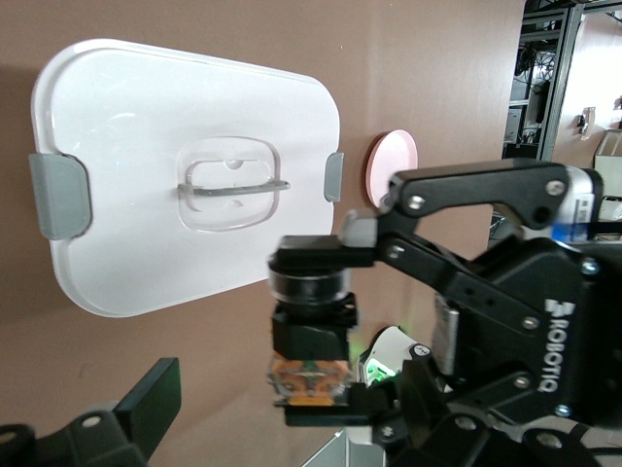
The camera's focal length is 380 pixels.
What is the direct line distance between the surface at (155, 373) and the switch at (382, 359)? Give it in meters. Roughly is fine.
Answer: 0.91 m
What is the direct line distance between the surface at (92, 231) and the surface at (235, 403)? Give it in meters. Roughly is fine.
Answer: 0.49 m
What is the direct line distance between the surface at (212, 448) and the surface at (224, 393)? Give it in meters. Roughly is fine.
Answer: 0.11 m
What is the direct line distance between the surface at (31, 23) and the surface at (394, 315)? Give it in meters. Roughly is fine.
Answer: 0.94 m
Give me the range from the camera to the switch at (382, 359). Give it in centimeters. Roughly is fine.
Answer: 97 cm
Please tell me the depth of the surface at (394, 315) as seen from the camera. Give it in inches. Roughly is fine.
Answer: 41 in
